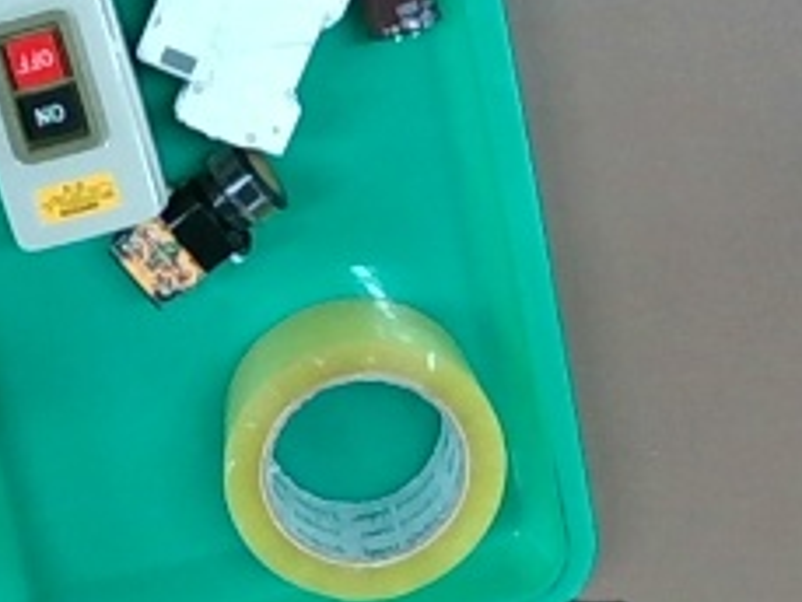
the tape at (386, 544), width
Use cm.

10.9 cm

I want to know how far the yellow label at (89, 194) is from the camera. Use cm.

Estimated at 50.2 cm.

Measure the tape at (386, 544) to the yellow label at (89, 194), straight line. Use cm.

Just about 19.1 cm.

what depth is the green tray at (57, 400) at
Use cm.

Looks like 56.8 cm.

